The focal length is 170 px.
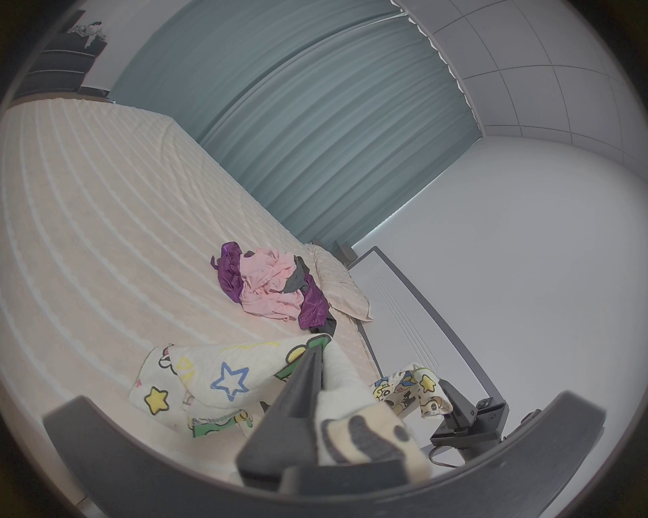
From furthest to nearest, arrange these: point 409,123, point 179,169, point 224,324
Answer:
point 409,123
point 179,169
point 224,324

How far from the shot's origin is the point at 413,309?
936mm

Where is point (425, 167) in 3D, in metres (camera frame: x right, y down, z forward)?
(1.089, -0.966, 1.573)

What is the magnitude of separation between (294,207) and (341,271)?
2.433ft

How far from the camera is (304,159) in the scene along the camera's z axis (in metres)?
1.410

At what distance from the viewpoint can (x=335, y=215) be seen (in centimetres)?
172.1

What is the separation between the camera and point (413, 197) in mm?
1707

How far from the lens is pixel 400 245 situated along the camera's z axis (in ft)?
4.594

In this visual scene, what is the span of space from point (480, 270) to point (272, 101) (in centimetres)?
193.9

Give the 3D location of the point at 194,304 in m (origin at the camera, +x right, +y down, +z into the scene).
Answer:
(-0.293, 0.106, 0.337)

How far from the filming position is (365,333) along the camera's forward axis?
1051 mm

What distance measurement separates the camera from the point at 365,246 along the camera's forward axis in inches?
68.41

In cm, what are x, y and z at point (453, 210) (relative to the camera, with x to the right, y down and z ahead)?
(107.1, -38.9, 120.2)

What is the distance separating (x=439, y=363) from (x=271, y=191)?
1726 millimetres

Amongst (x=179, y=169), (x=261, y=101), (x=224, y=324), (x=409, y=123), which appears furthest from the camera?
(x=409, y=123)

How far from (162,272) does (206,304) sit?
12.8 centimetres

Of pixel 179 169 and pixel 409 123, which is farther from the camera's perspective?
pixel 409 123

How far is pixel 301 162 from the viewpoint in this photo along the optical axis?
1.418 meters

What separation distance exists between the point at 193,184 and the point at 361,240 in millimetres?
1585

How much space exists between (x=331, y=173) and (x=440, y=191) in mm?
1078

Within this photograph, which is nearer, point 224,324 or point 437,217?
point 224,324

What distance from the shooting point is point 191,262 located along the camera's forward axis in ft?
1.318

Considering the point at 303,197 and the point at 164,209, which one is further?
the point at 303,197
